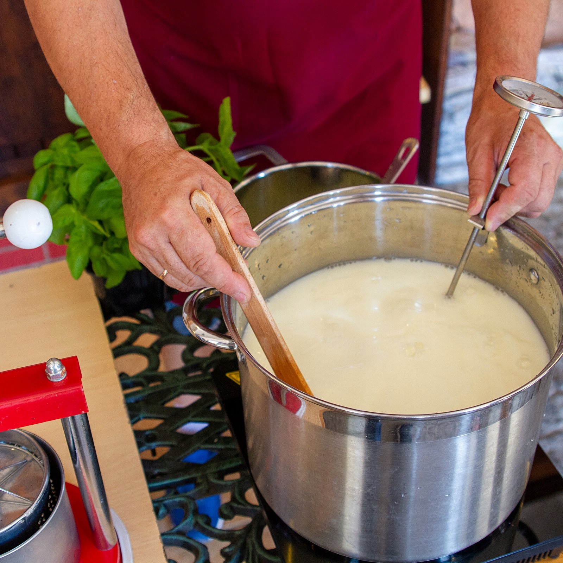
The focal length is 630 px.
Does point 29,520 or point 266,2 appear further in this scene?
point 266,2

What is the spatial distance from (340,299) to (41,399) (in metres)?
0.52

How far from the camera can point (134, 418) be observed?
896 millimetres

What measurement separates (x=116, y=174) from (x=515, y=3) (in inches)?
24.8

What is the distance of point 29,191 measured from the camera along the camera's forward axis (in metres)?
0.95

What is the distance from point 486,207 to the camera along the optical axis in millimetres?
780

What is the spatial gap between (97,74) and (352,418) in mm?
522

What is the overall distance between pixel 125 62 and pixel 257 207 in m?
0.34

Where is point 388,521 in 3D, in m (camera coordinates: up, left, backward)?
(-0.23, -0.11, -0.61)

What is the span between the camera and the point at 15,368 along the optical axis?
0.89 m

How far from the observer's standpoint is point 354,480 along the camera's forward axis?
1.94 feet

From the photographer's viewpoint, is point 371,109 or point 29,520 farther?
point 371,109

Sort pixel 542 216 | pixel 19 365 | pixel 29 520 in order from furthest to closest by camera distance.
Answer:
pixel 542 216 > pixel 19 365 > pixel 29 520

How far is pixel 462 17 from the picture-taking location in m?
2.62

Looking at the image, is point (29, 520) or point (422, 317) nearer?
point (29, 520)

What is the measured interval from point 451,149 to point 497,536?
2177 mm

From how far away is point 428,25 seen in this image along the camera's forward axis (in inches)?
87.4

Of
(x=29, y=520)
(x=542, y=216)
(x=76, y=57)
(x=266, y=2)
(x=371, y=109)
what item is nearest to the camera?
(x=29, y=520)

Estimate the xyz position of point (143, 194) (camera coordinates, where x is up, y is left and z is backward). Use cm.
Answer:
(9, 15, -67)

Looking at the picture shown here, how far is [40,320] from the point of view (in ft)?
3.30

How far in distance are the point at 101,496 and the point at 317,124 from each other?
2.97ft

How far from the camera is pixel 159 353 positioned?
101 cm

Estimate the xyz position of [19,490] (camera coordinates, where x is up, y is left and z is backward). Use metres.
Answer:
(-0.19, 0.24, -0.57)
